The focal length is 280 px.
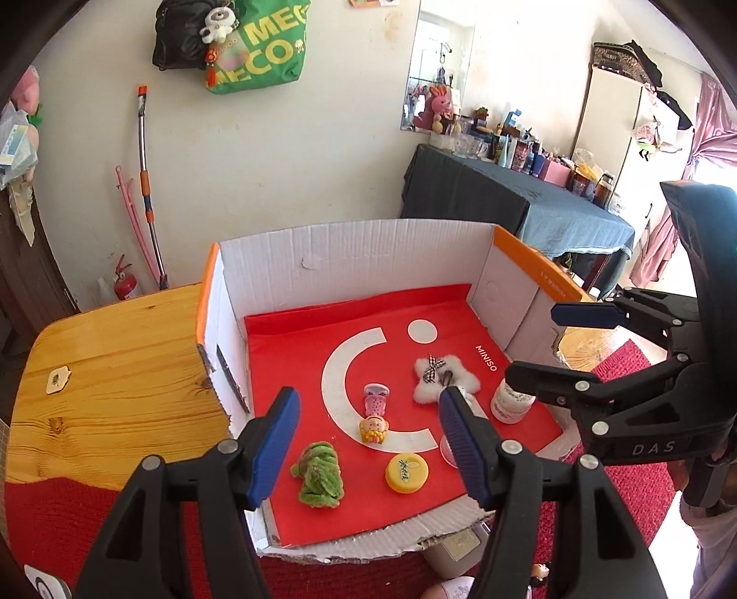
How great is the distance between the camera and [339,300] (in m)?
0.280

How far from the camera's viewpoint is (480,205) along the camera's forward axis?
0.843 meters

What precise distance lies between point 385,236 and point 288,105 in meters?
0.970

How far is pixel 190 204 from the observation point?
92.3 cm

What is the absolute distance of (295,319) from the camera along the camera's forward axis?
0.885ft

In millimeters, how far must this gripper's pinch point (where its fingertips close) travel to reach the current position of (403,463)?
86

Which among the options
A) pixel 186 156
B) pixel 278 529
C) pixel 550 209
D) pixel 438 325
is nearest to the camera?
pixel 278 529

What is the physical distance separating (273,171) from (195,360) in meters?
0.999

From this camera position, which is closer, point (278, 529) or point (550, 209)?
point (278, 529)

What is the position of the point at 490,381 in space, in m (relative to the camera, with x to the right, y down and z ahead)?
(0.120, 0.061, 0.257)

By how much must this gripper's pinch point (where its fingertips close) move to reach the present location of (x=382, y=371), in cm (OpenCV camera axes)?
(1.2, 1.3, 12.8)

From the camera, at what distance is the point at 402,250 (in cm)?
26.7

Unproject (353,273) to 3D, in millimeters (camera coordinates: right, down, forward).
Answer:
(-14, -45, 266)

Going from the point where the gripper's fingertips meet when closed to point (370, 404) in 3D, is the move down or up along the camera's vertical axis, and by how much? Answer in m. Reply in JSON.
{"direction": "down", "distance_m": 0.032}

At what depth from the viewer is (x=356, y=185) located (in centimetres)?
116.5

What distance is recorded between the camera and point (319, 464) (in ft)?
0.525

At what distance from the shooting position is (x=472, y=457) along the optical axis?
0.246ft

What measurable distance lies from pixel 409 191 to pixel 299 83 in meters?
0.702

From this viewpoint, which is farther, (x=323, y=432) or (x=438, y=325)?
(x=438, y=325)

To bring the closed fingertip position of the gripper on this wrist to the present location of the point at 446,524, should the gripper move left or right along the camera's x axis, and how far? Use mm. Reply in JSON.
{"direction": "right", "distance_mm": 48}

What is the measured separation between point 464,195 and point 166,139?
1149 mm

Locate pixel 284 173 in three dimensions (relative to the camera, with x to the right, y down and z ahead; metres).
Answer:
(-0.346, -0.600, 1.007)

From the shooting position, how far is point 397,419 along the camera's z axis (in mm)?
223

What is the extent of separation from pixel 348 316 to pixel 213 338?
0.537ft

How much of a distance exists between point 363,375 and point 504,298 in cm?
17.2

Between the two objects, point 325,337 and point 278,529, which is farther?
point 325,337

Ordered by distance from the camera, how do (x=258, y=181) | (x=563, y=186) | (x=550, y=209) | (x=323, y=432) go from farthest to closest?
1. (x=563, y=186)
2. (x=258, y=181)
3. (x=550, y=209)
4. (x=323, y=432)
